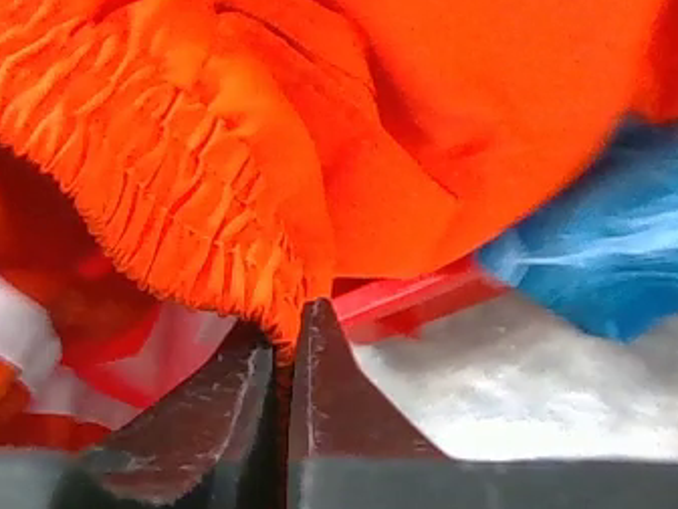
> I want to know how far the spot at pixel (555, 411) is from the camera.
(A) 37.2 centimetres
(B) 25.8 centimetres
A
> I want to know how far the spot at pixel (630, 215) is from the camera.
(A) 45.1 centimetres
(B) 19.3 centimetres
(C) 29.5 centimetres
C
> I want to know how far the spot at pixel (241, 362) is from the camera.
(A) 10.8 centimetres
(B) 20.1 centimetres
A
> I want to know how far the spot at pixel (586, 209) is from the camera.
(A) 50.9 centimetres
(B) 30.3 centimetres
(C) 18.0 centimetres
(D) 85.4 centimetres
B
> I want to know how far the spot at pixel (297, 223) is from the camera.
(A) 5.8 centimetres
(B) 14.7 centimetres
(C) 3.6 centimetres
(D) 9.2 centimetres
B
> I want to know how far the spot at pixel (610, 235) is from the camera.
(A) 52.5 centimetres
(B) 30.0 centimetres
B
